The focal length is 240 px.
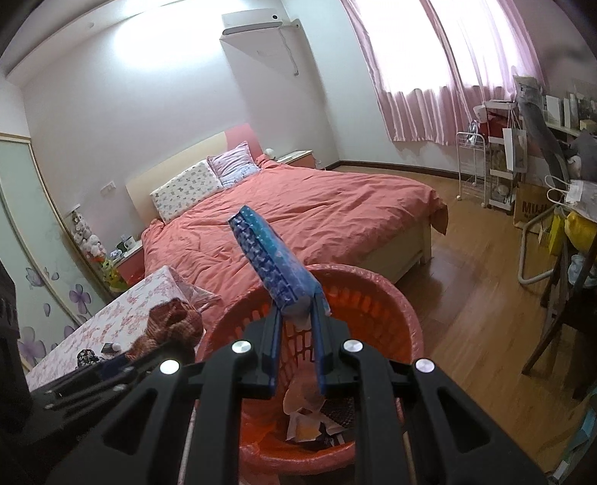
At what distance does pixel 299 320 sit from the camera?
111 millimetres

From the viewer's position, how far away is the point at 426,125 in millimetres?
1837

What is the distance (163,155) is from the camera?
206.1 cm

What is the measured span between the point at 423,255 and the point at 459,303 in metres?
0.366

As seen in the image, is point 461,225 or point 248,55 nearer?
point 461,225

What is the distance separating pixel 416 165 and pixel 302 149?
4.738ft

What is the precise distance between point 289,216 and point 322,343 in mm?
1126

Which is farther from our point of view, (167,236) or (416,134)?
(416,134)

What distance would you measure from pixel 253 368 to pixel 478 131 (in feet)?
6.316

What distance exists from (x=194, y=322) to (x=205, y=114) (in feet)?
8.728

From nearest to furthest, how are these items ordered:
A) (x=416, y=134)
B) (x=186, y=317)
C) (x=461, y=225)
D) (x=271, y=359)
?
(x=271, y=359) < (x=186, y=317) < (x=461, y=225) < (x=416, y=134)

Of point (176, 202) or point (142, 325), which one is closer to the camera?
point (142, 325)

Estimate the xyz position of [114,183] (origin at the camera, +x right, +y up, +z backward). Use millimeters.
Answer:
(-1914, 625, -1845)

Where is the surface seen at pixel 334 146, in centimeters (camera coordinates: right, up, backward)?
(51.2, 137.7, -315.5)

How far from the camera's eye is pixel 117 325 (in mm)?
376

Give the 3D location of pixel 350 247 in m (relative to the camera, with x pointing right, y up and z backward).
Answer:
(0.182, -0.016, -0.815)

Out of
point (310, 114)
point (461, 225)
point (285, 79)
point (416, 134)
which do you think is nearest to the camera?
point (461, 225)

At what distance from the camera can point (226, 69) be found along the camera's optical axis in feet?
6.849

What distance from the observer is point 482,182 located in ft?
5.237

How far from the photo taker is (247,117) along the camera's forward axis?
7.933ft

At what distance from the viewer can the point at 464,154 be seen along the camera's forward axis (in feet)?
5.452

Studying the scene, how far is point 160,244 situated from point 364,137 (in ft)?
8.344

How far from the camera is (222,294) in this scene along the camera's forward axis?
30.91 inches
